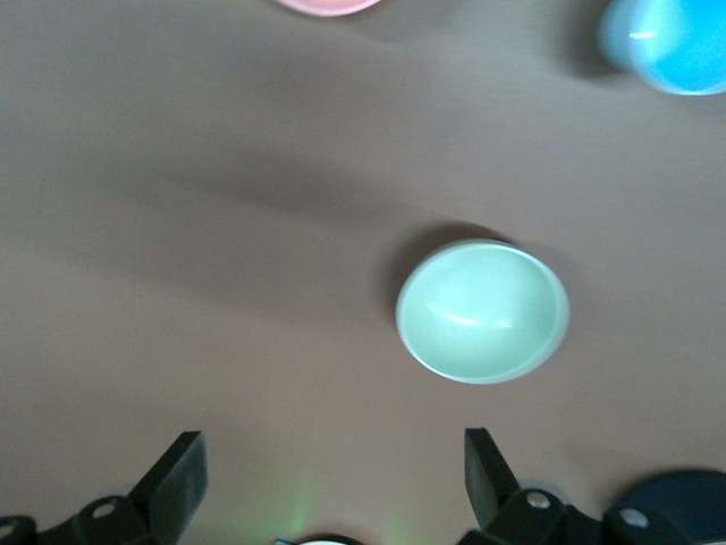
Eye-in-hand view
- How far is the green bowl near (x=482, y=312) from where the picture was taken? Roughly is fine. Reply in plain English.
- Close to 41 cm.
- If the gripper were to line up with the green bowl near (x=482, y=312), would it shift left or right? Reply in plain English.
- The answer is right.
